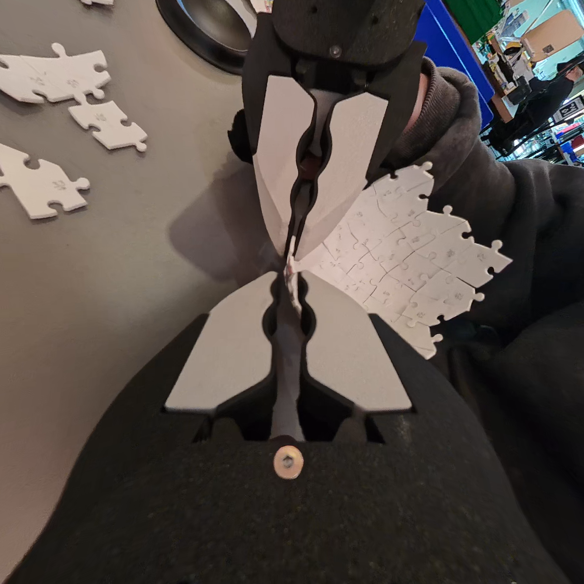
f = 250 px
* **depth of point (512,249):** 11.7 inches
* **depth of the puzzle shell @ (407,262):** 7.4 inches
* **depth of the table @ (95,284):** 4.7 inches
